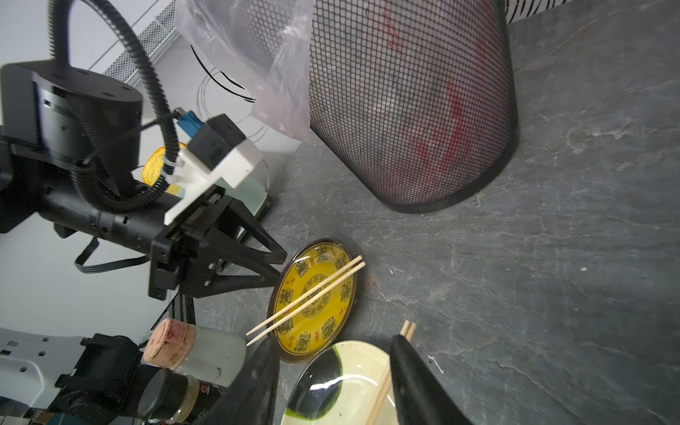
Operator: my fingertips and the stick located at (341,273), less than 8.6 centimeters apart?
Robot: No.
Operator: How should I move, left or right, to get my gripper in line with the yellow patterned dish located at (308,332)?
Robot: left
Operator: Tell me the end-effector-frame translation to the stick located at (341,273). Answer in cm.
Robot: 0.8 right, then 10.2 down, then 16.3 forward
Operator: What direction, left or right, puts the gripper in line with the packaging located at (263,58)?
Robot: left
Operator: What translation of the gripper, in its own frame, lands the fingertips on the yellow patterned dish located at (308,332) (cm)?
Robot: 3.2 left, then 16.1 down, then 13.2 forward
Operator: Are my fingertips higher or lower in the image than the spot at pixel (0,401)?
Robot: Higher.
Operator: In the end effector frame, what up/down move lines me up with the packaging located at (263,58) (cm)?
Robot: 10.3 up
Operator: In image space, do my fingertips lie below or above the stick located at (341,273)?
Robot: Below.
